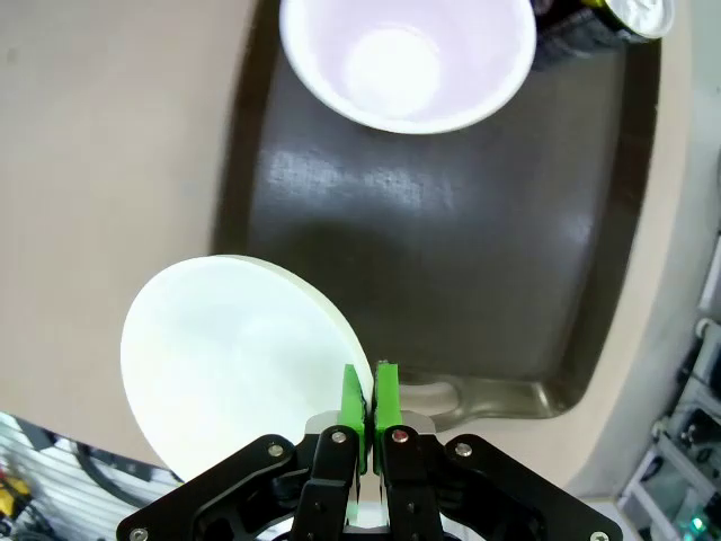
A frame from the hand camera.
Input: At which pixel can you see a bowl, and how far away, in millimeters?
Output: <237, 361>, 175 millimeters
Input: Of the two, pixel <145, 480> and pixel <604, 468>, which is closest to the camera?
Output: Pixel <145, 480>.
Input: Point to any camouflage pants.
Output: This photo doesn't show any camouflage pants.
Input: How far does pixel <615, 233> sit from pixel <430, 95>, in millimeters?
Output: 168 millimeters.
